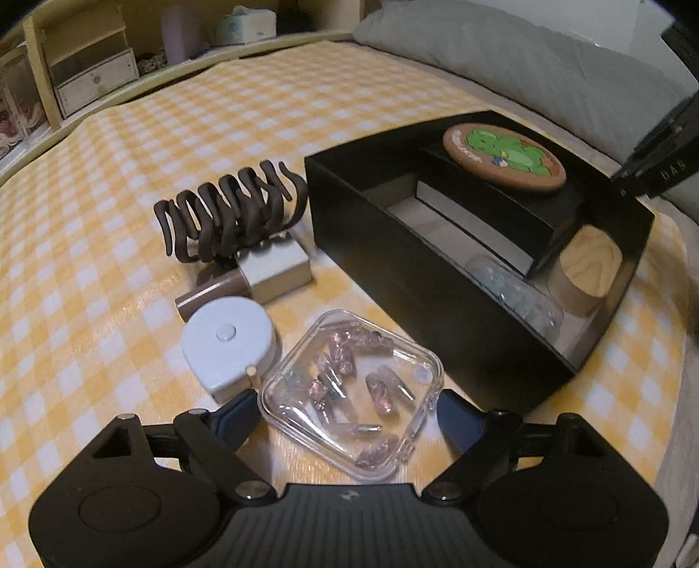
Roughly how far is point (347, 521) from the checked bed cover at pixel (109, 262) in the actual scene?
0.256 m
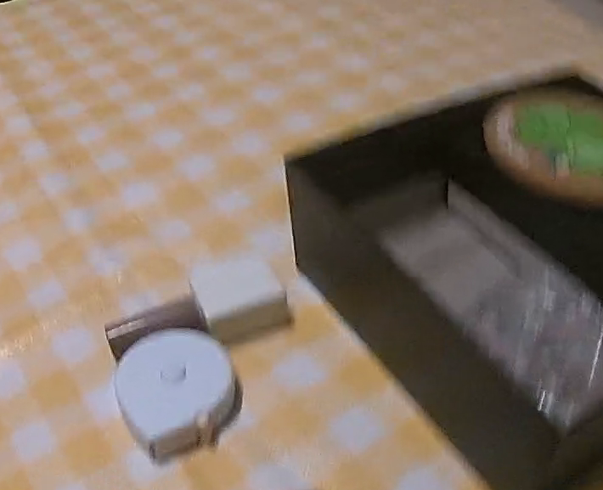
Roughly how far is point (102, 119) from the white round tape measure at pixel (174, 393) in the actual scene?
0.247 m
